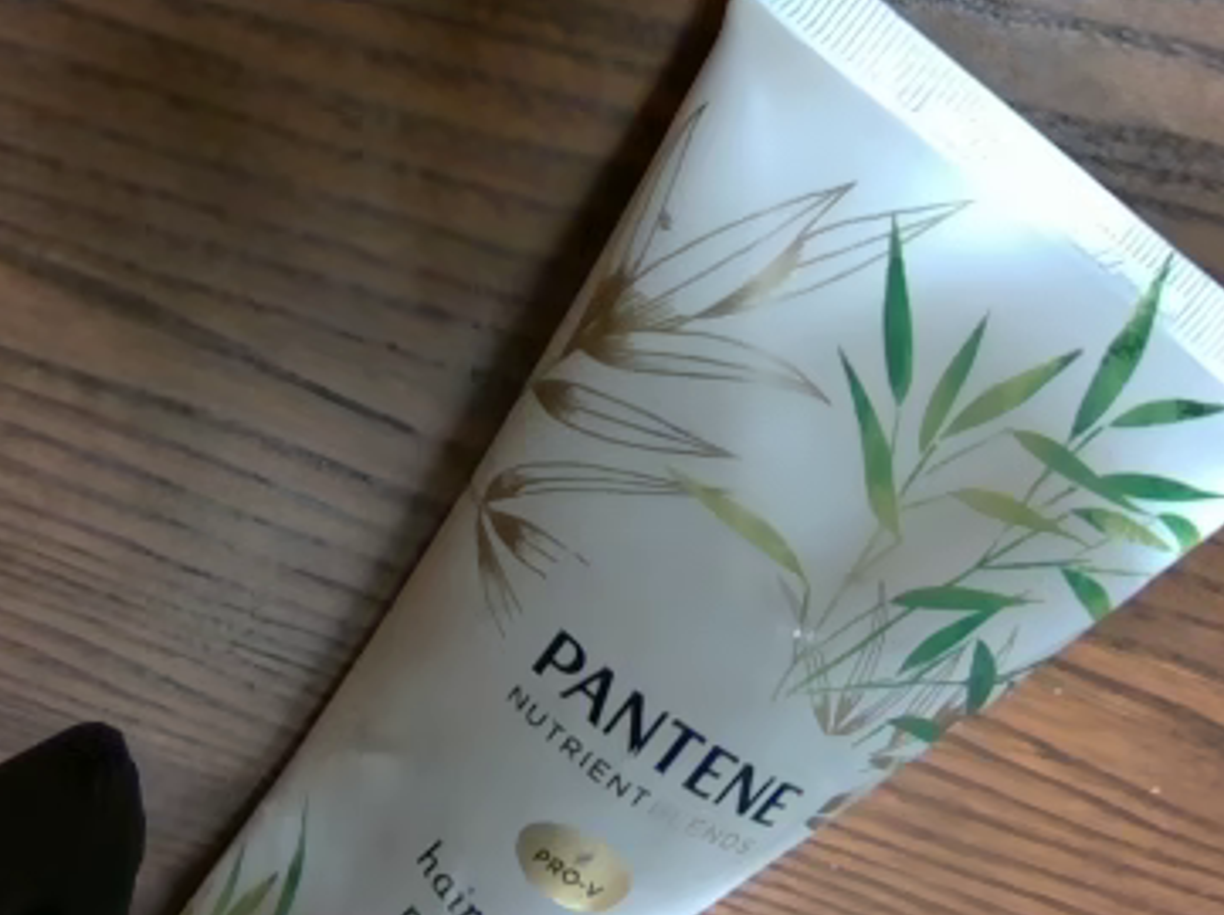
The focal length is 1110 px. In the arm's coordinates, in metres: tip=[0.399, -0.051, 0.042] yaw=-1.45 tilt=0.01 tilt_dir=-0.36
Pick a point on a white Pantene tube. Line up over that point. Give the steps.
White Pantene tube: at (903, 408)
Where the gripper would land: (681, 678)
Error right in the picture: about 0.022 m
Error up in the picture: about 0.025 m
Picture right, in the arm's axes = (cos(yaw), sin(yaw)) = (cos(-1.45), sin(-1.45)) = (0.121, -0.993)
Picture up, in the arm's axes = (-sin(yaw), cos(yaw)) = (0.993, 0.121)
Move = error right * picture right + error up * picture up = 0.022 * (0.121, -0.993) + 0.025 * (0.993, 0.121) = (0.027, -0.019) m
New position = tip + move = (0.399, -0.051) + (0.027, -0.019) = (0.426, -0.070) m
Distance to move = sqrt(0.027^2 + (-0.019)^2) = 0.033 m
Already lined up (within 0.02 m)? 0.033 >= 0.02, so no
